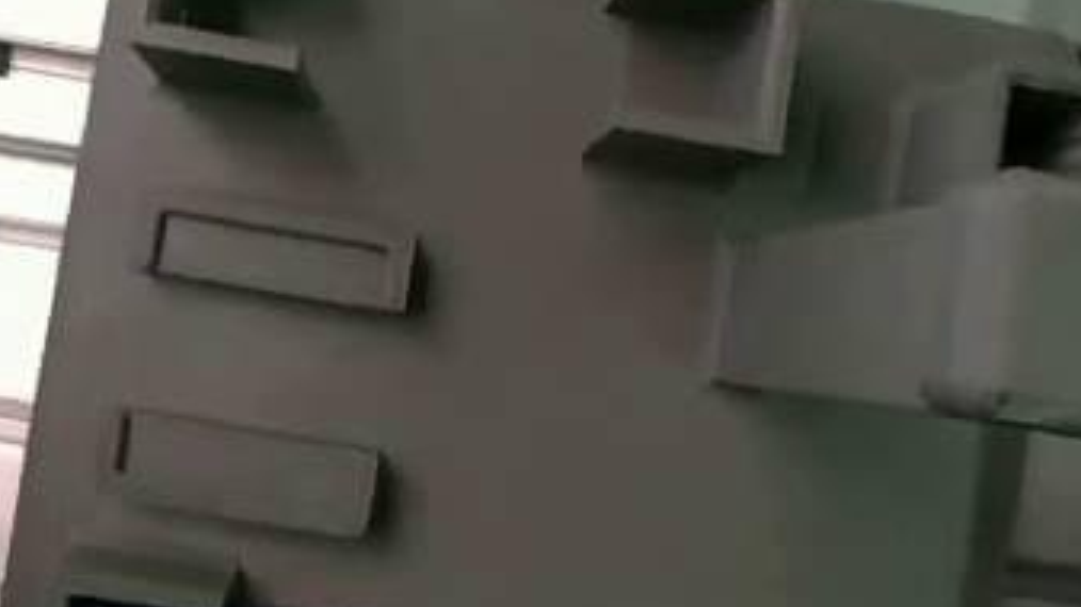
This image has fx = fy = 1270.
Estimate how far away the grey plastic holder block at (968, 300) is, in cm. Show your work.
True size ≈ 2.7 cm
Opposite edges: (951, 414), (986, 181)
Size in the image = √((986 − 951)² + (414 − 181)²) = 236 px
Depth = focal length × true size ÷ size in the image = 1270 × 2.7 ÷ 236 = 14.5 cm
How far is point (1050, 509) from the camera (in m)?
0.29
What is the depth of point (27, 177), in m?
0.28
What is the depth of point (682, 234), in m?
0.28
